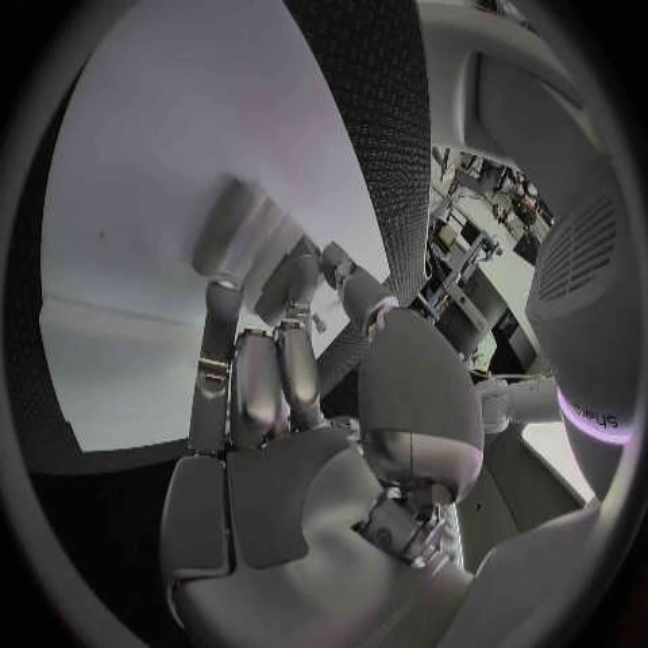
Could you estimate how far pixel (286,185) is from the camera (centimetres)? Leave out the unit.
10.6
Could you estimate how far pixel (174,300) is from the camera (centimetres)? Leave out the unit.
10.1
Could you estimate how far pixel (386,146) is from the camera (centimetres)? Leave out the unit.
12.7
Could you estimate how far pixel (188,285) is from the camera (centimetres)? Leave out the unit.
10.3
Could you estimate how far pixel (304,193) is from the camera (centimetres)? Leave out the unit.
11.8
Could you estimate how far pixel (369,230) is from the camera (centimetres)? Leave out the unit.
19.4
